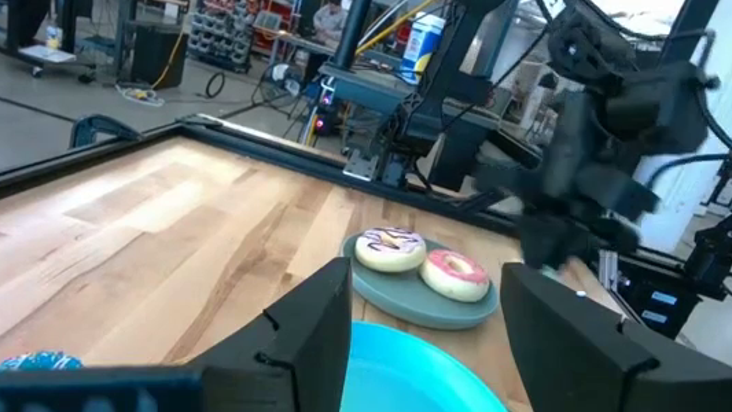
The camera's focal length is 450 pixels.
Query: whats closer to the camera the spot at (271, 378) or the pink donut at pixel (456, 273)
Result: The spot at (271, 378)
Query: Could you estimate how much farther the spot at (371, 359) is from the camera than the spot at (570, 405)? Answer in inches. Roughly is fine.
Result: Approx. 11 inches
Query: For this image, determine the depth of the spot at (361, 278). Answer in inches. Roughly is fine.
Result: Approx. 18 inches
Query: what is distance of the spot at (422, 405) to the camera
Answer in inches. Roughly is fine.
Result: Approx. 13 inches
Query: Is the spot at (471, 236) less than 50 inches out from the lens? Answer yes or no.
Result: Yes
